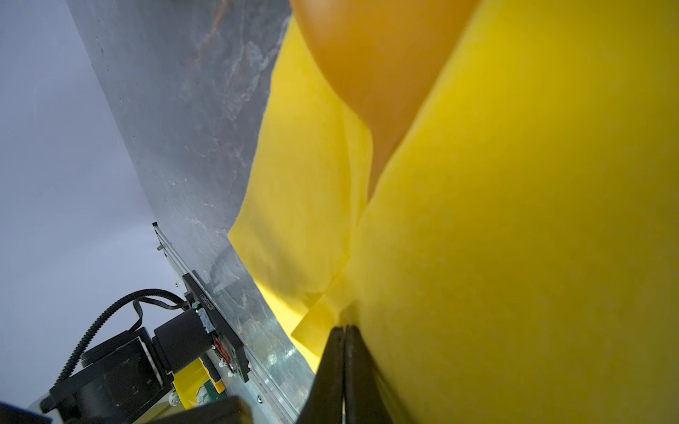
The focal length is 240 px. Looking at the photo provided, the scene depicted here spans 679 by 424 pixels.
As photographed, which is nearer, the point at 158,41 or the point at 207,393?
the point at 158,41

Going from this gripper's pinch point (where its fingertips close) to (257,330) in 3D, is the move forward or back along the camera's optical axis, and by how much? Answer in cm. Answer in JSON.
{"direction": "forward", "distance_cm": 11.0}

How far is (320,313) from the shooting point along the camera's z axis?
102 mm

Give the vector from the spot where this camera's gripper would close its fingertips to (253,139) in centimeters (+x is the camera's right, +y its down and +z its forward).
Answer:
(-3.7, -7.7, 0.7)

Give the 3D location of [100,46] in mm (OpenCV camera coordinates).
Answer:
(-286, -174, 280)

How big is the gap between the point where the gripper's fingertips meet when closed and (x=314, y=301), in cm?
2.0

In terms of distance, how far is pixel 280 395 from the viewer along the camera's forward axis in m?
0.225

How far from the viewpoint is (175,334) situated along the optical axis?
308 millimetres

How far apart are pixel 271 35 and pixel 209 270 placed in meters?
0.257

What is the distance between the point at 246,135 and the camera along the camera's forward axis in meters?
0.104

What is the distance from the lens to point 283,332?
0.160 meters

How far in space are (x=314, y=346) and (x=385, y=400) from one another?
0.044m

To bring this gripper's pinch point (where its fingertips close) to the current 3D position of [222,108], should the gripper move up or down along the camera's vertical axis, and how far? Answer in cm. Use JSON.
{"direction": "up", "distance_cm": 9.3}

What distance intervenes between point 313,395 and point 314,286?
0.145 ft

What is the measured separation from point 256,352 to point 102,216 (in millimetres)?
483

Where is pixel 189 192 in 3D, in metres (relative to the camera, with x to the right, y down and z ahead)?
(-0.137, -0.010, 0.212)

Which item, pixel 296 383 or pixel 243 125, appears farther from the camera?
pixel 296 383

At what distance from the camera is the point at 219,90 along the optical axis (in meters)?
0.109

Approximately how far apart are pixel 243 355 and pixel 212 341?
0.078m

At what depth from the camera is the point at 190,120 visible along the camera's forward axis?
0.488 feet

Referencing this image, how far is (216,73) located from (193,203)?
0.477ft

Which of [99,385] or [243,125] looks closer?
[243,125]

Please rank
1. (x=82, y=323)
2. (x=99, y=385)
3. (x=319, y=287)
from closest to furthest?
(x=319, y=287), (x=99, y=385), (x=82, y=323)

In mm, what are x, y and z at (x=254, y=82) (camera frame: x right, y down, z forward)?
(-32, -42, 87)

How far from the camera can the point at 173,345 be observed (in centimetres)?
30.2

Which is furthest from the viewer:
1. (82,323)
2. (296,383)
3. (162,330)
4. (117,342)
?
(82,323)

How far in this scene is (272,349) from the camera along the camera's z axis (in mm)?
193
